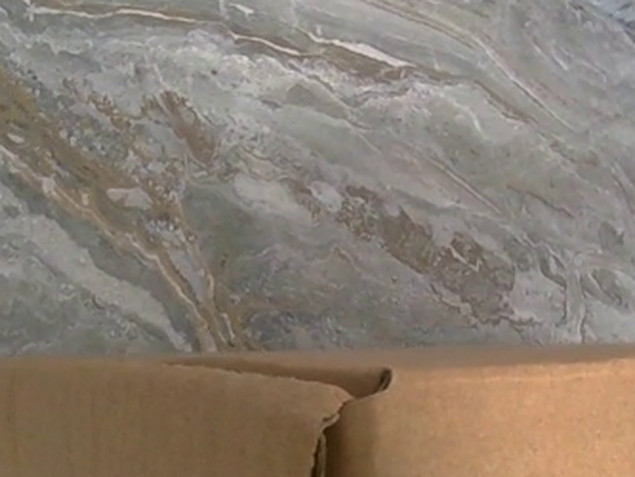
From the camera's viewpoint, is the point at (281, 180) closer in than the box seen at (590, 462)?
no
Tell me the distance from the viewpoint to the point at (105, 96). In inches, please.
Depth: 11.0 inches.
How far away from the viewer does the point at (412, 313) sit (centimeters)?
Depth: 34.3 centimeters.
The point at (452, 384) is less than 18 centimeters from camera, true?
yes
